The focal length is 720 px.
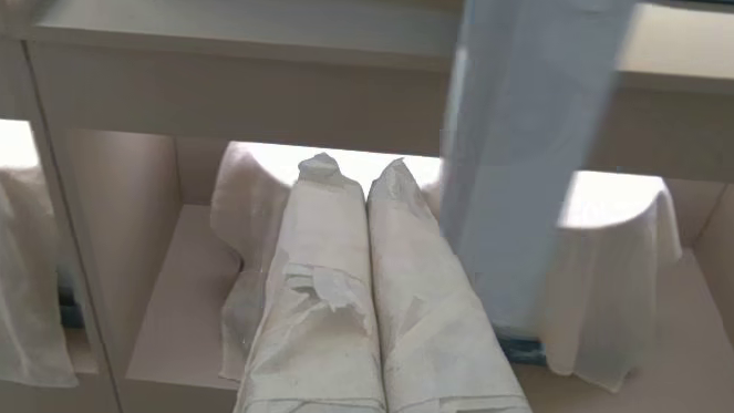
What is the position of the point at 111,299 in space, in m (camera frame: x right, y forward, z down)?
(-0.301, 0.810, 0.108)

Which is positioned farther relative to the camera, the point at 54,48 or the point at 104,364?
the point at 104,364

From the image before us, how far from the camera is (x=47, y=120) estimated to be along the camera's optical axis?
2.054 ft

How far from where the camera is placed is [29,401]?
923 millimetres

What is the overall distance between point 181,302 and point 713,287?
77.7 centimetres

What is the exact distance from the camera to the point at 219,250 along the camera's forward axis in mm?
1057

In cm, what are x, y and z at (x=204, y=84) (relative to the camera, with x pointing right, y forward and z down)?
(-13.5, 58.5, -10.0)

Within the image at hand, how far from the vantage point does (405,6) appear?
617mm

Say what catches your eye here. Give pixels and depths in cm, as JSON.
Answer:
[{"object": "cloth", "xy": [609, 290], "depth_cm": 85.0}]

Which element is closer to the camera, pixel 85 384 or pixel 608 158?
pixel 608 158

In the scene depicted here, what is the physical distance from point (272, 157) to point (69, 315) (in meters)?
0.351

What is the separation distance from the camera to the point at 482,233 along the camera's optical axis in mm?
303

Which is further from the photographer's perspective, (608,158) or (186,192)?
(186,192)

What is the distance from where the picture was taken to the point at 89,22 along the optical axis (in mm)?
557

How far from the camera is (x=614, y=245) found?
0.821 metres

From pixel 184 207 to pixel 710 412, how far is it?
0.797m

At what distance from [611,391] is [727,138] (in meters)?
0.444

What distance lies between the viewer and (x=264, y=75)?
1.892ft
